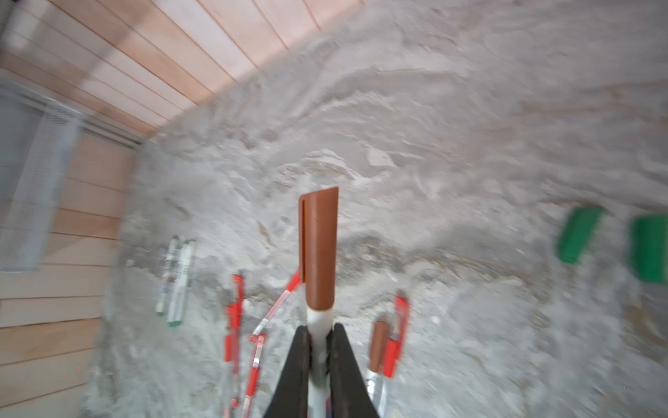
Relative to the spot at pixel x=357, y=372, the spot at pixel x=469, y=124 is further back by 16 centimeters.
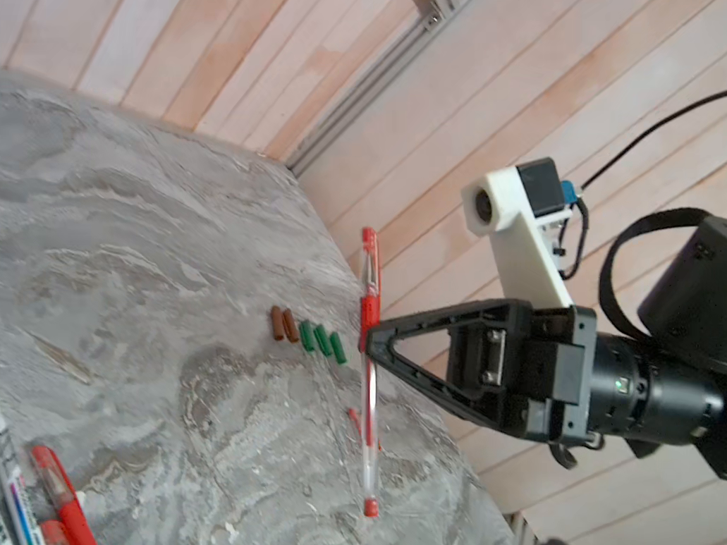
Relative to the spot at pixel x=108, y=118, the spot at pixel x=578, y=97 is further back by 28 centimeters.
